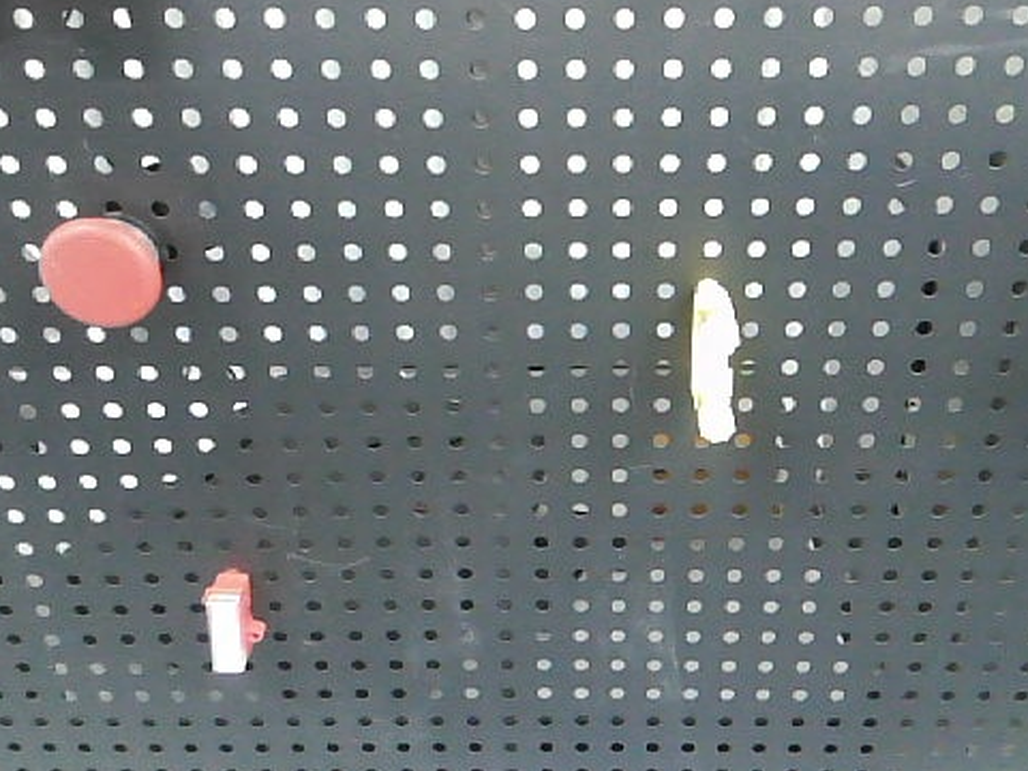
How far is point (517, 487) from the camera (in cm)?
41.5
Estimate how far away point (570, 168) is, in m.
0.36
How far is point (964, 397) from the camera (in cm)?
40.0
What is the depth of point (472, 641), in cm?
44.8
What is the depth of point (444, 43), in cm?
33.9
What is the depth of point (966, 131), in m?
0.35
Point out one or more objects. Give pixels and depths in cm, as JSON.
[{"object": "black perforated pegboard", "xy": [435, 168], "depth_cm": 35.7}]
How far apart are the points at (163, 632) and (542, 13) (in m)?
0.30
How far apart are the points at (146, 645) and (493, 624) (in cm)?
14.9
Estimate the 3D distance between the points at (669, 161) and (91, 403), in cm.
23.4
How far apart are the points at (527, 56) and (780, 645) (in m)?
0.26
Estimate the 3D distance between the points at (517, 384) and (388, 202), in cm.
8.3
